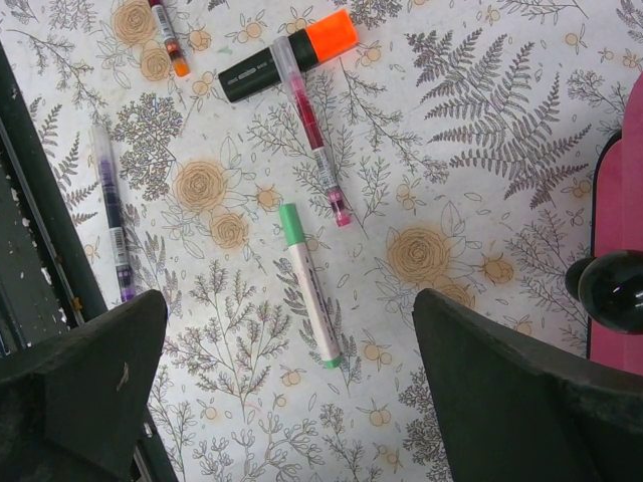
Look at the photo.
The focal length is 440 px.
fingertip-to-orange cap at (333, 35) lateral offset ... right 3.1 centimetres
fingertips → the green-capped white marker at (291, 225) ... 17.1 centimetres
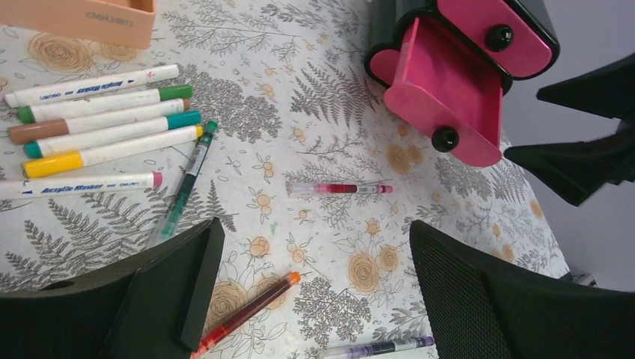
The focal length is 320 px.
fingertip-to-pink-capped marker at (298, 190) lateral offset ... left 1.8 centimetres
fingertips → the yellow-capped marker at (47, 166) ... 19.2 centimetres
